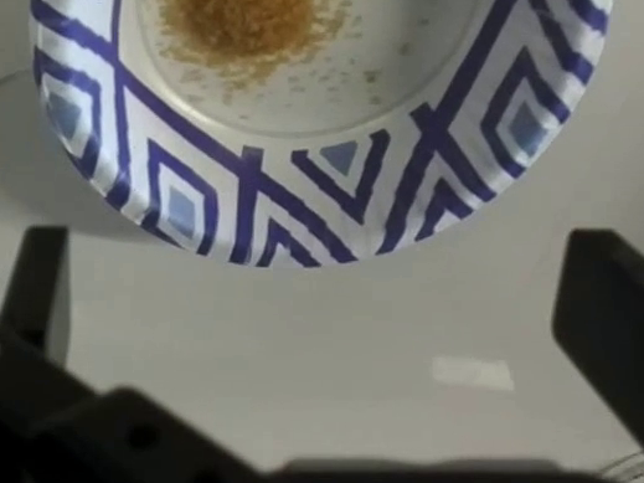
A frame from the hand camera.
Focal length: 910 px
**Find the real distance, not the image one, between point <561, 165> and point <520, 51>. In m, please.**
Close to 0.075 meters.

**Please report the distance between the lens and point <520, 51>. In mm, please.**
Close to 266 millimeters.

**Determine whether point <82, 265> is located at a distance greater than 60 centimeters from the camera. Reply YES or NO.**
NO

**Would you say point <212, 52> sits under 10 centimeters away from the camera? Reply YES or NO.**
NO

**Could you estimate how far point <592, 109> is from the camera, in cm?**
That's 31.8 centimeters.

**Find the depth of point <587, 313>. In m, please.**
I'd estimate 0.164 meters.

